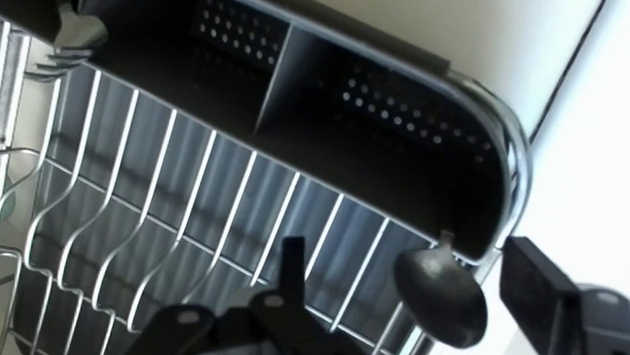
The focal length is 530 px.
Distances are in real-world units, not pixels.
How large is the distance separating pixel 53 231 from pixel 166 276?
0.103 m

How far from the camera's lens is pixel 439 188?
0.237m

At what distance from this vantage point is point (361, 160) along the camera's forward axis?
0.762 ft

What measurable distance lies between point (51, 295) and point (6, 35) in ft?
0.666

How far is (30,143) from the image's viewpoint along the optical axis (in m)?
0.393

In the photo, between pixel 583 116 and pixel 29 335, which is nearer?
pixel 583 116

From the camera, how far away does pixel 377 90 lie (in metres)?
0.302

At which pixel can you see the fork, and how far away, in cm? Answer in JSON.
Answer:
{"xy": [80, 31], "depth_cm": 23.1}

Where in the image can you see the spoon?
(440,294)

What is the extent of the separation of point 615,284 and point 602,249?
24 mm

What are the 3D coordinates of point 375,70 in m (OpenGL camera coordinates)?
(0.033, 0.060, -0.300)

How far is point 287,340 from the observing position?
10.2 cm

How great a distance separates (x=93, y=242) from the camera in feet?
1.295

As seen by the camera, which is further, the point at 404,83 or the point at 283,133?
the point at 404,83

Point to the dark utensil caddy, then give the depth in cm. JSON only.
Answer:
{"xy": [349, 41], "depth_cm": 19.0}

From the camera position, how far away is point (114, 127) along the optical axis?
0.372m

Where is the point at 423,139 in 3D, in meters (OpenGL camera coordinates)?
(0.061, 0.021, -0.300)

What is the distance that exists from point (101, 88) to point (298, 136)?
20.6 cm

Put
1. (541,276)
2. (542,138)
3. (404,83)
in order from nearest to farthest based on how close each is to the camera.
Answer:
(541,276), (404,83), (542,138)

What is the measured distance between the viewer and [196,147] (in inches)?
14.07
